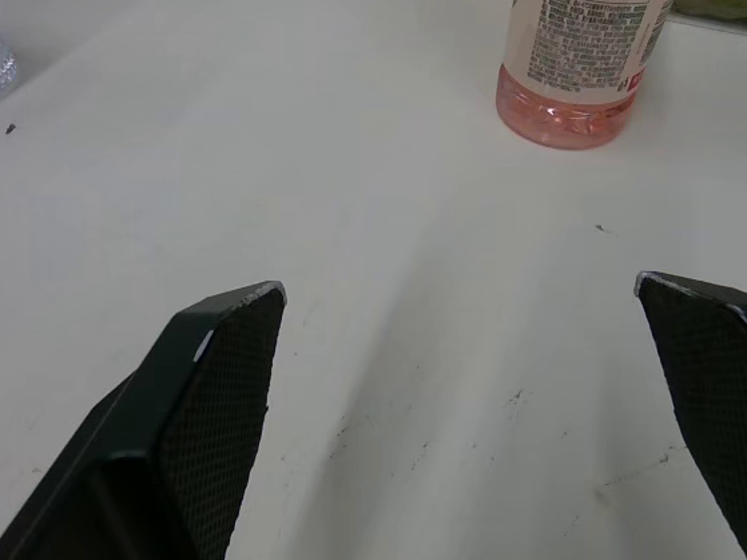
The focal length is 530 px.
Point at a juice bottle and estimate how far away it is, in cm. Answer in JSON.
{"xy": [585, 38], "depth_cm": 19.5}
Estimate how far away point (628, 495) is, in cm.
13.6
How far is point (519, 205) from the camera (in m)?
0.208
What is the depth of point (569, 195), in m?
0.212
